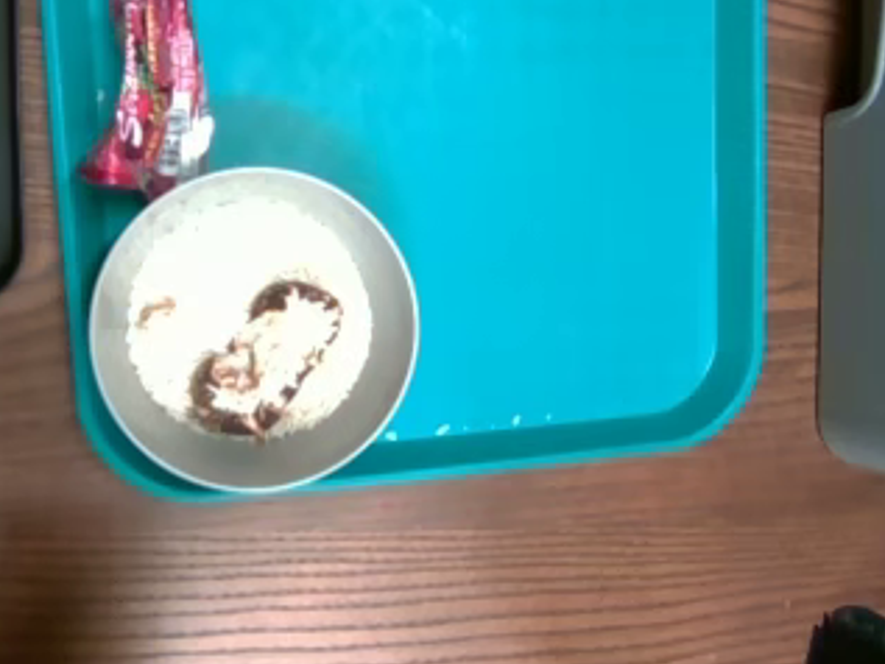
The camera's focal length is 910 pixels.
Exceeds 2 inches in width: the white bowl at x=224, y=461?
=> Yep
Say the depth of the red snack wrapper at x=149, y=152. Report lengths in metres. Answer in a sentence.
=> The red snack wrapper at x=149, y=152 is at a depth of 0.329 metres.
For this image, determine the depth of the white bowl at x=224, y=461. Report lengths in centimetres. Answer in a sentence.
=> The white bowl at x=224, y=461 appears at a camera distance of 34.6 centimetres.
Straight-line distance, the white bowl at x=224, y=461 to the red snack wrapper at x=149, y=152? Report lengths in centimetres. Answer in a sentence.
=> The actual distance between the white bowl at x=224, y=461 and the red snack wrapper at x=149, y=152 is close to 11.9 centimetres.
